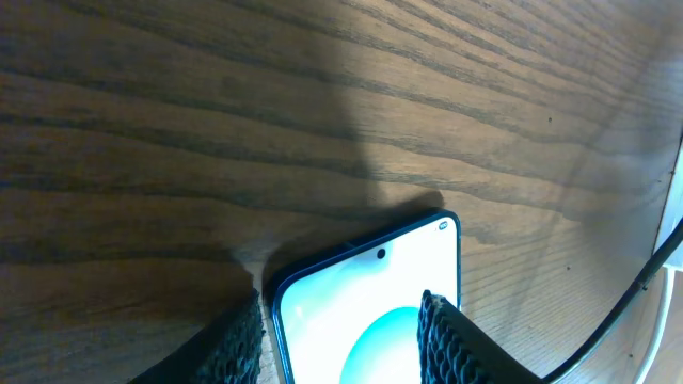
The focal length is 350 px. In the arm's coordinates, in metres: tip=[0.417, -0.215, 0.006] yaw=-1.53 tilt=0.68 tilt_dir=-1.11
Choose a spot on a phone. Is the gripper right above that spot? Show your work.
Phone: pixel (347, 299)
Spot straight below the gripper: (325, 303)
Offset right in the image: about 0.007 m
Offset up in the image: about 0.000 m
Image right, in the arm's axes = (cos(yaw), sin(yaw)) = (cos(-1.53), sin(-1.53)) = (0.041, -0.999)
Image up, in the arm's axes = (-sin(yaw), cos(yaw)) = (0.999, 0.041)
Move = offset right * image right + offset up * image up = 0.007 * (0.041, -0.999) + 0.000 * (0.999, 0.041) = (0.000, -0.007) m
Goal = tip + move = (0.417, -0.215) + (0.000, -0.007) = (0.417, -0.222) m
Length of the move = sqrt(0.000^2 + (-0.007)^2) = 0.007 m
Lined up (within 0.02 m)? 0.007 < 0.02, so yes
